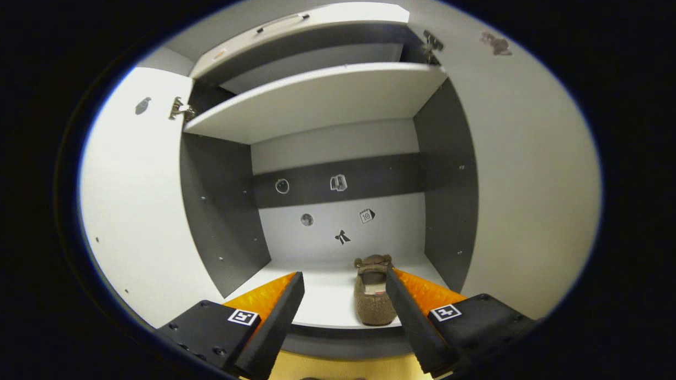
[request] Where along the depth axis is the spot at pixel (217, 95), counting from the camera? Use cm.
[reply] approx. 31.0 cm
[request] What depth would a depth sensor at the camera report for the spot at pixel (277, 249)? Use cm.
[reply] approx. 54.7 cm
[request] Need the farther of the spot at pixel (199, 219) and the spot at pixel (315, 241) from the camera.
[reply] the spot at pixel (315, 241)
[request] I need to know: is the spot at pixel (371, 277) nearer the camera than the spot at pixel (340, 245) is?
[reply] yes
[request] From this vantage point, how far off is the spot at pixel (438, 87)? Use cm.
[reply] approx. 22.5 cm
